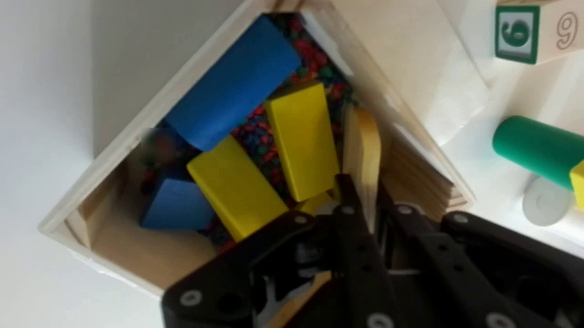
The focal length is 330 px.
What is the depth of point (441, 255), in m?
0.093
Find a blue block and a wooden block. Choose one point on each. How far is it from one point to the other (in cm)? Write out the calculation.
Blue block: pixel (260, 59), depth: about 14.0 cm
Wooden block: pixel (297, 110), depth: about 16.4 cm
Offset in the image plane: about 2.3 cm
Depth offset = 16.4 - 14.0 = 2.4 cm
Total distance = sqrt(offset in the image plane^2 + depth offset^2) = sqrt(2.3^2 + 2.4^2) = 3.3 cm
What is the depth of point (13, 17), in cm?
14.5
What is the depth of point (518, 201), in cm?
25.1
